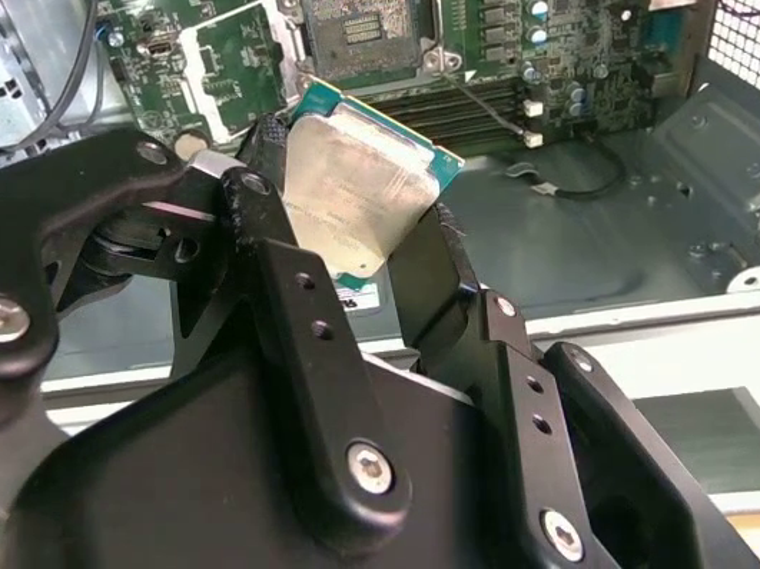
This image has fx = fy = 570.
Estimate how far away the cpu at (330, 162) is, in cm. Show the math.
Actual size ≈ 4.3 cm
Endpoints: (285, 125), (409, 229)
Size in pixels = sqrt((409 - 285)^2 + (229 - 125)^2) = 162 px
Depth = focal length * actual size / size in pixels = 570 * 4.3 / 162 = 15.1 cm
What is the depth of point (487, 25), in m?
0.30
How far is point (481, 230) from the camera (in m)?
0.30
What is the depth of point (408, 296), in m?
0.14
